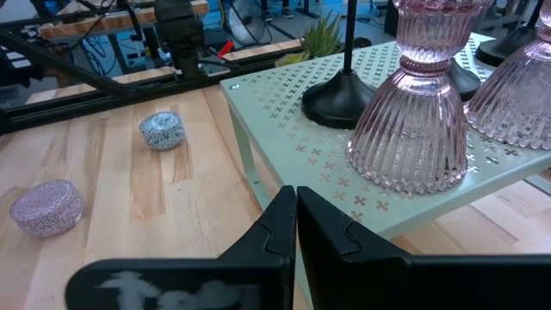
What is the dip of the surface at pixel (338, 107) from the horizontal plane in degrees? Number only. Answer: 28
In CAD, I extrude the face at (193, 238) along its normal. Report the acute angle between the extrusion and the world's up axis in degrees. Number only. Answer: 0
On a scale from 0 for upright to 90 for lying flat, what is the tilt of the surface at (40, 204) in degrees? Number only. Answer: 85
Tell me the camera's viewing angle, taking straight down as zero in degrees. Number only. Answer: 51
